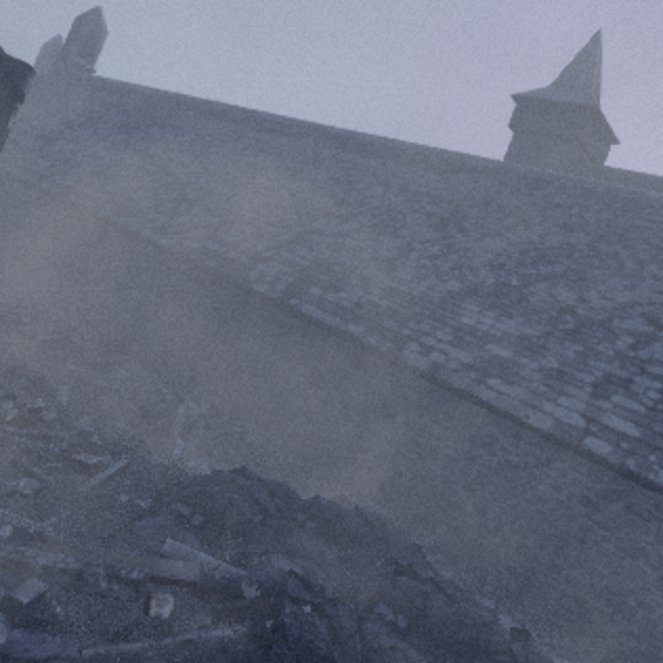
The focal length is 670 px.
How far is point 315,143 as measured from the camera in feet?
80.0

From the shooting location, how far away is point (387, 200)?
19.6 metres

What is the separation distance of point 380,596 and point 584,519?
14.8 ft

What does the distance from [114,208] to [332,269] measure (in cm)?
880

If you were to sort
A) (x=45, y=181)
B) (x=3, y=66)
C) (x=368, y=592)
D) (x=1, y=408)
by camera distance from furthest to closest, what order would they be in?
(x=45, y=181) → (x=3, y=66) → (x=1, y=408) → (x=368, y=592)

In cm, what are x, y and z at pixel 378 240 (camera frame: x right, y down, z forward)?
(125, -252, 1766)

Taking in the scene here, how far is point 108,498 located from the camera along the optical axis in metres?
9.07

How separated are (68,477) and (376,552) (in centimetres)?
450

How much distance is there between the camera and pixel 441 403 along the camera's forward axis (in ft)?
44.0

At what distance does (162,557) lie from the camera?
7.90m

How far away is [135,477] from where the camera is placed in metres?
9.66

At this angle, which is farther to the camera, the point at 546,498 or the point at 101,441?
the point at 546,498

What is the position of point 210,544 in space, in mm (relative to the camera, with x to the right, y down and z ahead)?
(-1492, 2532, 8801)

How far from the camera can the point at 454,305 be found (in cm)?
1503

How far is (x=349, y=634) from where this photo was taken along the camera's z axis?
25.9ft

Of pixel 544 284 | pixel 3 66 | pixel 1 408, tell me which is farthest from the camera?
pixel 544 284

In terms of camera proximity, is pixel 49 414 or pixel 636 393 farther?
pixel 636 393

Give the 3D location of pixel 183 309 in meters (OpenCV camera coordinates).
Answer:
(-4.01, -0.72, 18.28)

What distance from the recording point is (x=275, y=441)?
47.1 ft

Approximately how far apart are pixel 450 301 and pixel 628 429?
4.75 metres

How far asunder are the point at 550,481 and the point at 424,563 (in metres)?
2.65

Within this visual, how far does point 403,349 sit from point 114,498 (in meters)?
6.69

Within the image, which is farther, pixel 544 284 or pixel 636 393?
pixel 544 284
